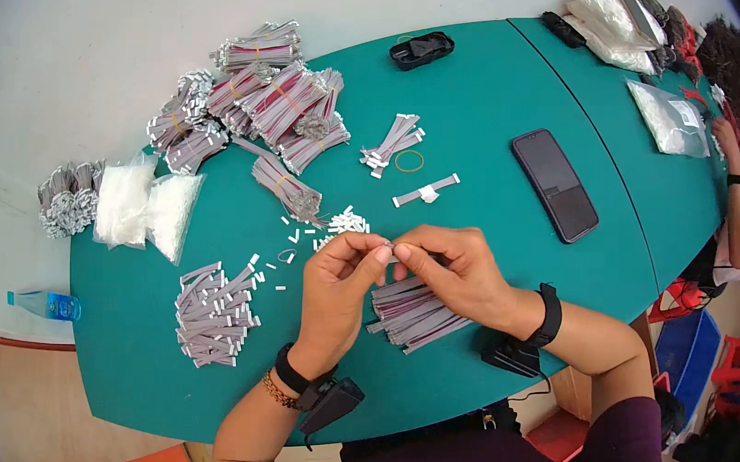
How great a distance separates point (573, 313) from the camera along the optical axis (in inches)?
9.37

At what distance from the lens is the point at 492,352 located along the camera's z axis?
25.3 cm

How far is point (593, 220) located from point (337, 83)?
0.404 metres

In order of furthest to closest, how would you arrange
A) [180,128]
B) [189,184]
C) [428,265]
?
[189,184] > [180,128] > [428,265]

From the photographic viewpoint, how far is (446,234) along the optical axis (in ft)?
0.733

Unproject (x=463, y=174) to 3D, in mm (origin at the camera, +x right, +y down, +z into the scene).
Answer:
(121, -72, 347)

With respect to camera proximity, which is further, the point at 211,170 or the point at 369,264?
the point at 211,170

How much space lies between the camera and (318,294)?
0.236 metres

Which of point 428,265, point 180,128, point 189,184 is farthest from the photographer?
point 189,184

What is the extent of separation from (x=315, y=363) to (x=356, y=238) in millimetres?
120

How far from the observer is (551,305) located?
22.8 cm

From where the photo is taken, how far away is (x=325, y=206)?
1.190 ft

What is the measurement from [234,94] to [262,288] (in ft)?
0.852

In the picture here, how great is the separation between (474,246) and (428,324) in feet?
0.406

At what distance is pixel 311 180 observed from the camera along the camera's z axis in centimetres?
37.7

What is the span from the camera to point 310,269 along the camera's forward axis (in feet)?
0.818

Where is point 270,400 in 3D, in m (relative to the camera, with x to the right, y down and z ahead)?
(-0.104, 0.182, 0.248)

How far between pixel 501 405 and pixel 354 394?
0.370m

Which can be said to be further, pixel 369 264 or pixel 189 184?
pixel 189 184

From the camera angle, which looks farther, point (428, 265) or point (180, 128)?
point (180, 128)

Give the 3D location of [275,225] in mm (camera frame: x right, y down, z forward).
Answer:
(-127, -7, 366)

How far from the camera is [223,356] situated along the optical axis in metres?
0.323

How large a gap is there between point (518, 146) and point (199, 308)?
49.1 cm
